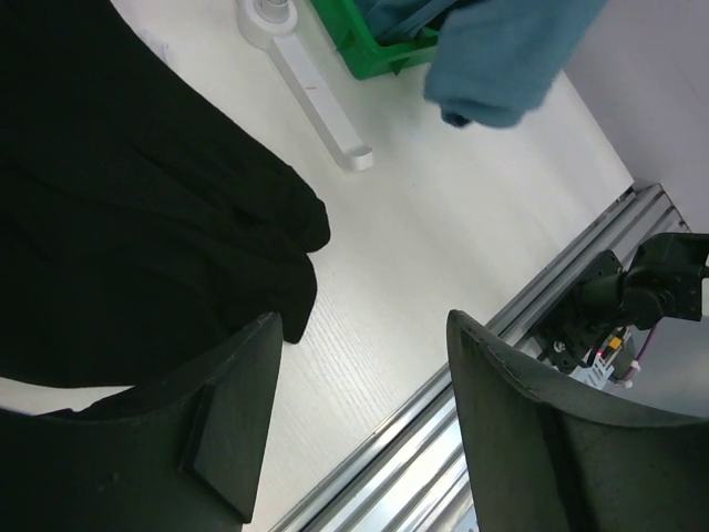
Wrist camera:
(1) Give the distance from the end effector fingertips to the green tray at <368, 60>. Answer in a sentence.
Solution: Measured from the fingertips, the green tray at <368, 60> is 38.2 cm away.
